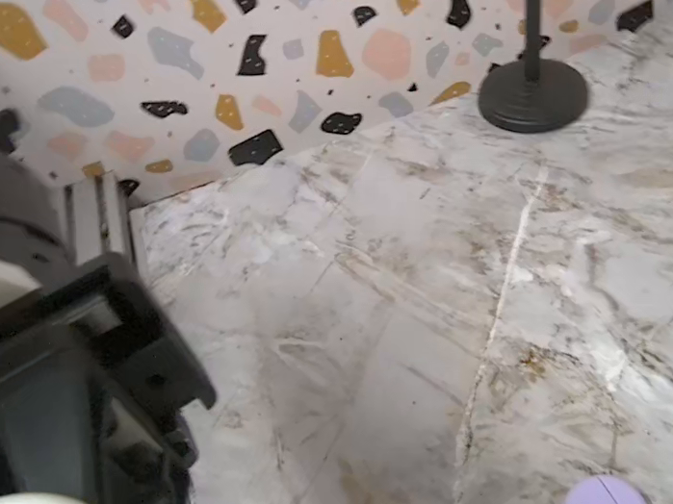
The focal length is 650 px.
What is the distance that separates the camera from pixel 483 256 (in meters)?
0.525

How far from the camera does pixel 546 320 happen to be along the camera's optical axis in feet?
1.526

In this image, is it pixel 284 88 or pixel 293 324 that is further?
pixel 284 88

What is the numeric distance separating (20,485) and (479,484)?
0.295 meters

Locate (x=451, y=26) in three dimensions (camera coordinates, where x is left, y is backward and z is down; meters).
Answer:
(-0.134, -0.732, -0.238)

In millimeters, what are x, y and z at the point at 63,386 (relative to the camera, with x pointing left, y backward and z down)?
(65, -170, 31)

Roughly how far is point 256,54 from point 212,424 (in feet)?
1.227

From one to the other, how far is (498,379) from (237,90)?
417 mm

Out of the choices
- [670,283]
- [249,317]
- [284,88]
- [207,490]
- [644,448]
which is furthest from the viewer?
[284,88]

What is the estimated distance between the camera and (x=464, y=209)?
0.570m

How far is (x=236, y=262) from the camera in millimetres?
584

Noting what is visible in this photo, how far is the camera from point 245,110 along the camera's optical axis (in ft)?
2.366

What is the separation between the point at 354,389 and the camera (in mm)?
462

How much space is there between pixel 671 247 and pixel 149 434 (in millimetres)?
438

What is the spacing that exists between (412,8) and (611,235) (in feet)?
1.111

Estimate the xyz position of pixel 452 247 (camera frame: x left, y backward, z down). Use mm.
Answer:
(-101, -540, -3)

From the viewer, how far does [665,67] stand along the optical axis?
26.00 inches

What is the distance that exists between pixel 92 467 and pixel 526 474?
29.9 centimetres

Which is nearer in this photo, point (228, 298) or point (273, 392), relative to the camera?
point (273, 392)

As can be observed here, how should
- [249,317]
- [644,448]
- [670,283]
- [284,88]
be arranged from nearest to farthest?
1. [644,448]
2. [670,283]
3. [249,317]
4. [284,88]

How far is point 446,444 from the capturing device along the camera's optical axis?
16.34 inches

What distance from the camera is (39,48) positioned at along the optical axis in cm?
63.8

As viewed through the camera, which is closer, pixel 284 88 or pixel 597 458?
pixel 597 458
